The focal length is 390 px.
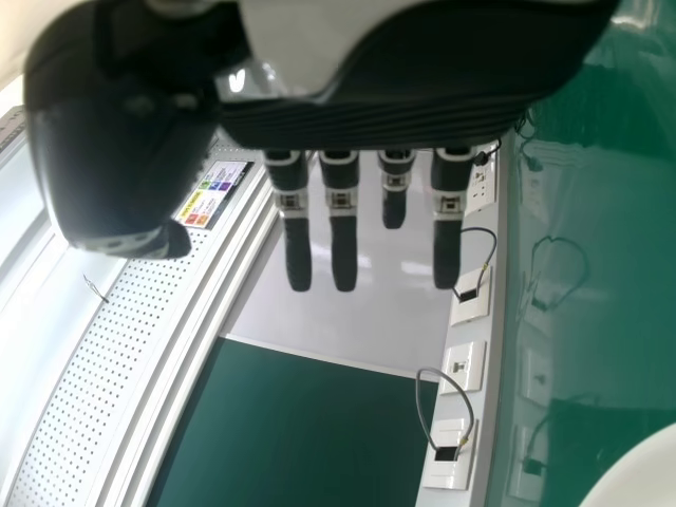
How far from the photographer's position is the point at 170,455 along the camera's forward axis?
0.63m

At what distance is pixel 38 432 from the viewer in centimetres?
67.1

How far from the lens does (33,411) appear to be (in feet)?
2.30

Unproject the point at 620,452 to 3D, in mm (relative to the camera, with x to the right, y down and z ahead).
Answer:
(246, 206, 260)

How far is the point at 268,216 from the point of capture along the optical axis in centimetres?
103.2

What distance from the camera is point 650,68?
358 millimetres

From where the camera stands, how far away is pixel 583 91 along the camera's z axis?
1.611 feet

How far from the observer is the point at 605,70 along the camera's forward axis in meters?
0.45

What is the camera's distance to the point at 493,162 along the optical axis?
84.0 cm

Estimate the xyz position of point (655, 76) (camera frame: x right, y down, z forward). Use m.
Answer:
(0.361, -0.182, 0.346)

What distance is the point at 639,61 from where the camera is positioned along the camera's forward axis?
38.0 centimetres
